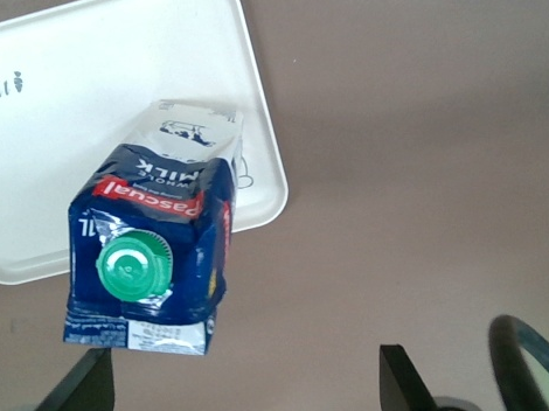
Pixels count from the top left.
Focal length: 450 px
1. which is nearer, the milk near (152,256) or the tray near (40,139)
milk
2. For this image, is the camera closer to the surface at (361,311) or not, when compared with the surface at (348,55)?
nope
3. So how far is the milk near (152,256) from the tray near (40,139) (inches)?
9.8
4. So how far away from us is the surface at (430,246) in this picture (inches)?
17.3
5. Identify the one closer to the camera: the surface at (117,53) or the surface at (280,222).
surface at (117,53)
